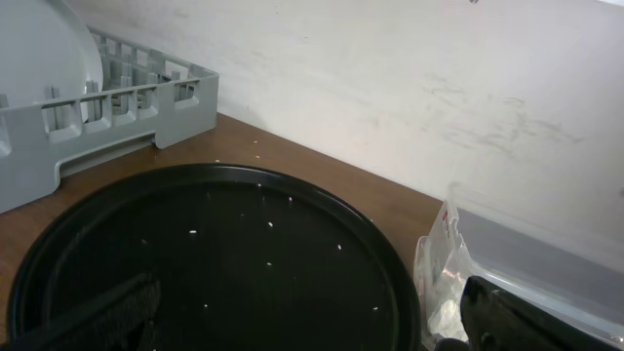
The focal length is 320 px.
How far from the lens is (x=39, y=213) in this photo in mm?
327

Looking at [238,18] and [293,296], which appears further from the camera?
[238,18]

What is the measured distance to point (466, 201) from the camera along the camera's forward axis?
41.4 cm

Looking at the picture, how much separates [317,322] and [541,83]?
49.5cm

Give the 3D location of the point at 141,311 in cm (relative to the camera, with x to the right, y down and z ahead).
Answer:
(-4.5, 3.7, 8.5)

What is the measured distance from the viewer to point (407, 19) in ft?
1.729

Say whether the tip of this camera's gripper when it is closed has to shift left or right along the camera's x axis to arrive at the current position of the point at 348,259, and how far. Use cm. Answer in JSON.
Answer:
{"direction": "right", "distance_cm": 4.7}

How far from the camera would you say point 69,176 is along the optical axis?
1.264 feet

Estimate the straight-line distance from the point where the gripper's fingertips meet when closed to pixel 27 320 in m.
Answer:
0.251

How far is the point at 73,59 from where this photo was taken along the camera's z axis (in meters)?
0.435

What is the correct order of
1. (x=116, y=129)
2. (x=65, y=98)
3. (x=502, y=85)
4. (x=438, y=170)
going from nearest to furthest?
(x=65, y=98)
(x=116, y=129)
(x=502, y=85)
(x=438, y=170)

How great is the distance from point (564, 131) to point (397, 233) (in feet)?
1.057

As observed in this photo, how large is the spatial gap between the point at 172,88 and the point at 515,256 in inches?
21.51

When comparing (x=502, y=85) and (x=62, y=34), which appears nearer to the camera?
(x=62, y=34)

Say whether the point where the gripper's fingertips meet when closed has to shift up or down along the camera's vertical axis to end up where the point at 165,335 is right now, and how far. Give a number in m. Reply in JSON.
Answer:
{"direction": "down", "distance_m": 0.093}

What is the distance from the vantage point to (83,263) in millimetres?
286

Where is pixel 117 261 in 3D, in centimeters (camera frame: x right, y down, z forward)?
(-18.2, 8.3, 29.8)

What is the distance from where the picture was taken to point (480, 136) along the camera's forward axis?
55.3cm

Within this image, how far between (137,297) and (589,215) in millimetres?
695

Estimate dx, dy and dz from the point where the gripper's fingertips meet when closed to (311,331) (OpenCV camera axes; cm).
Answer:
(0.2, 10.7, 19.1)

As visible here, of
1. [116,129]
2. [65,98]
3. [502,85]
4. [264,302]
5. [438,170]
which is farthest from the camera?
[438,170]

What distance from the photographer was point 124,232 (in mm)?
331

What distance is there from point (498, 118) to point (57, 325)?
611mm

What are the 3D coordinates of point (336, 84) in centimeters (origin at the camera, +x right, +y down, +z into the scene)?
(5.3, -17.3, 60.6)

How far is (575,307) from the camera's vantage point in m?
0.410

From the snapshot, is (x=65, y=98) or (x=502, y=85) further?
(x=502, y=85)

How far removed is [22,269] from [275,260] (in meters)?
0.217
